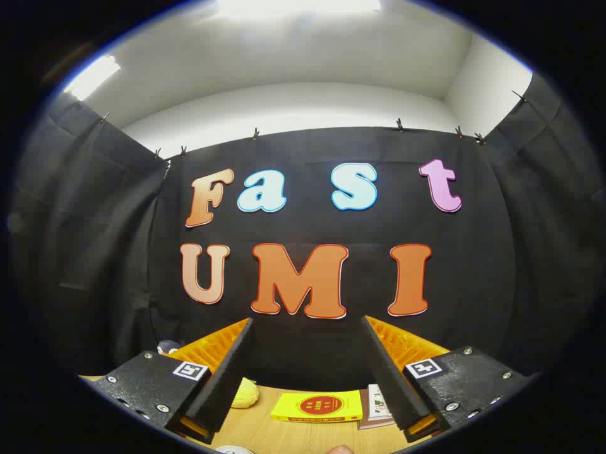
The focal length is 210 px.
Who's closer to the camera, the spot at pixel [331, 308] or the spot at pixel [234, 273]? The spot at pixel [331, 308]
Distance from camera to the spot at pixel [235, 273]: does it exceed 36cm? Yes
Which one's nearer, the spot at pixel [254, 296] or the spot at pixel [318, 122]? The spot at pixel [254, 296]
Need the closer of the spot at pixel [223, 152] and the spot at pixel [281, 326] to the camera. The spot at pixel [281, 326]
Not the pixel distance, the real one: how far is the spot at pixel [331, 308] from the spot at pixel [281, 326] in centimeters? About 20.8cm
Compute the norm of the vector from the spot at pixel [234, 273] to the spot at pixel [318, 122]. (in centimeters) About 109.3cm
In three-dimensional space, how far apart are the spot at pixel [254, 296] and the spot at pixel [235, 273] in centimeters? About 13.4cm
